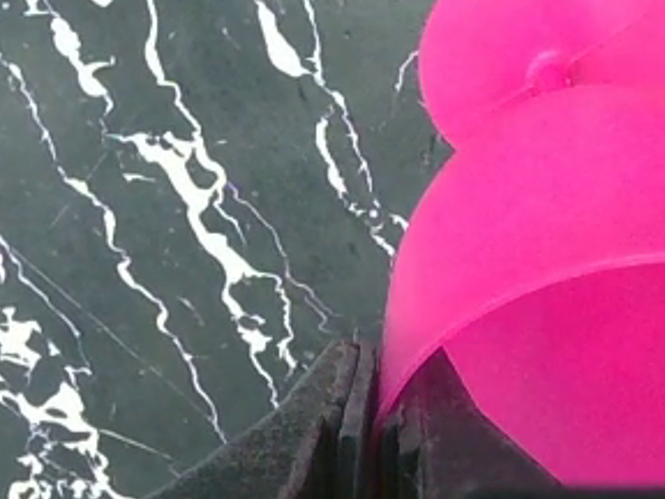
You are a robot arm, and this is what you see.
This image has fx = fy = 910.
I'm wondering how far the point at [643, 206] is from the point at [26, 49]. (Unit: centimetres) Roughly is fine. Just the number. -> 27
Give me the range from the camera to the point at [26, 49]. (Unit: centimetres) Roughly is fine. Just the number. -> 32
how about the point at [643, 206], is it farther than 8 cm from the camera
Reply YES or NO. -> YES
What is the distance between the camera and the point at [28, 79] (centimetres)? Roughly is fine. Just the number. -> 33
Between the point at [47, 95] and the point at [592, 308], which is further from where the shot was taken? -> point at [47, 95]
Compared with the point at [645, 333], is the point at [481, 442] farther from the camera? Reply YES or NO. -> NO
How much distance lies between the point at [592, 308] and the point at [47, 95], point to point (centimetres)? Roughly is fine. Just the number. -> 22
